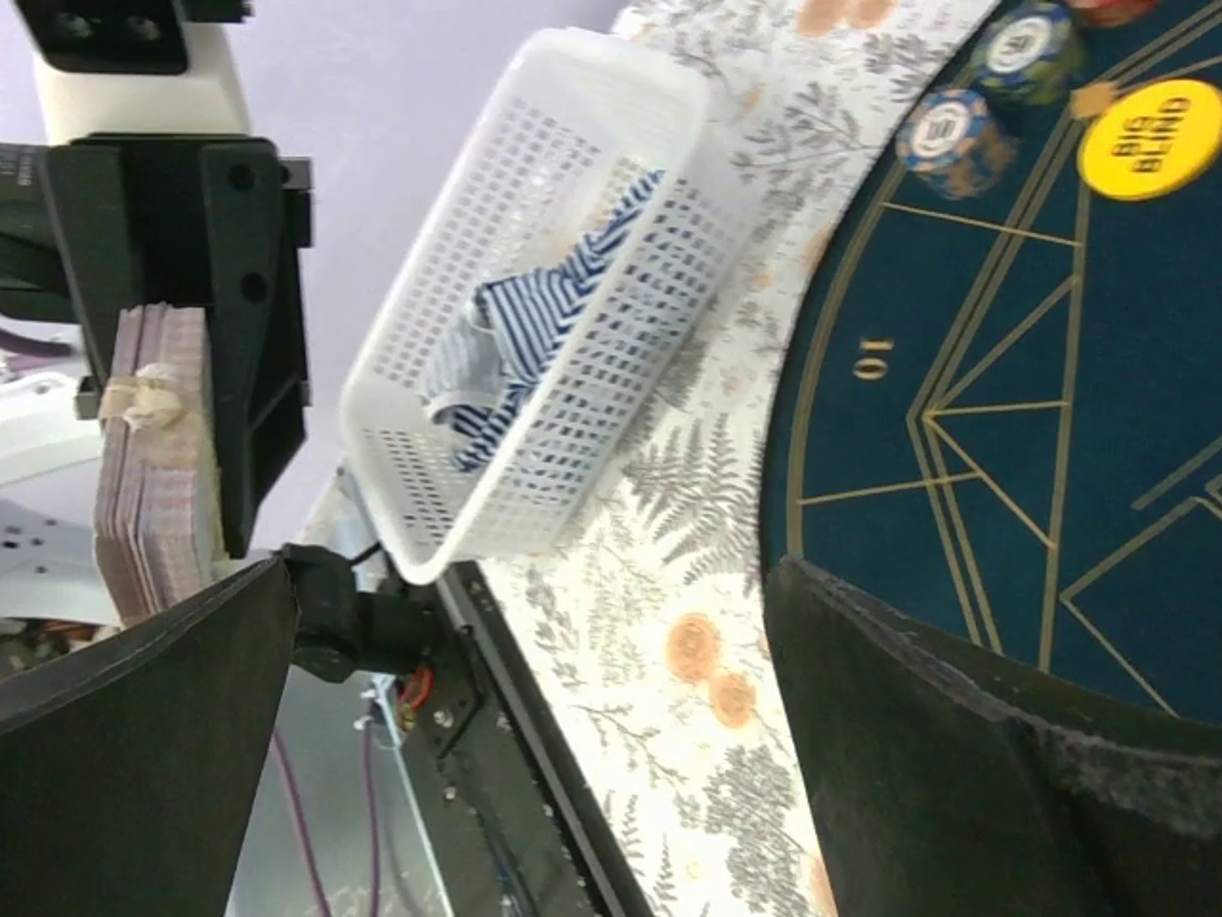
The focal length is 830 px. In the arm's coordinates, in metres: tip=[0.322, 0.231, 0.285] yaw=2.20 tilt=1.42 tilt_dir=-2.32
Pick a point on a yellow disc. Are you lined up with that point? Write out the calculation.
Yellow disc: pixel (1158, 138)
Going straight down, the gripper lands at: (1116, 721)
Offset right in the image ≈ 0.081 m
Offset up in the image ≈ 0.223 m
Image right, in the arm's axes = (cos(yaw), sin(yaw)) = (cos(2.20), sin(2.20)) = (-0.589, 0.808)
Image up, in the arm's axes = (-sin(yaw), cos(yaw)) = (-0.808, -0.589)
Move = offset right × image right + offset up × image up = 0.081 × (-0.589, 0.808) + 0.223 × (-0.808, -0.589) = (-0.228, -0.066) m
Target = tip + move = (0.322, 0.231) + (-0.228, -0.066) = (0.094, 0.165) m
Distance to move = √((-0.228)² + (-0.066)²) = 0.237 m
Lined up (within 0.02 m)? 0.237 ≥ 0.02, so no
